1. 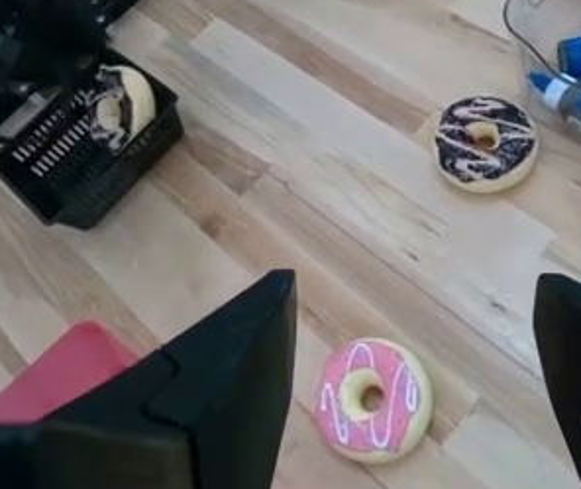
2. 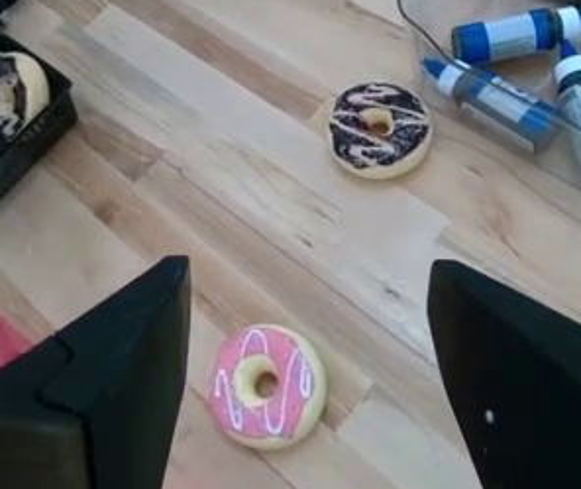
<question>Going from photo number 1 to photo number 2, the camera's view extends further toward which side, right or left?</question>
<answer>right</answer>
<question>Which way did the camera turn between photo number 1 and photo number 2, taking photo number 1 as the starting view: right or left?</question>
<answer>right</answer>
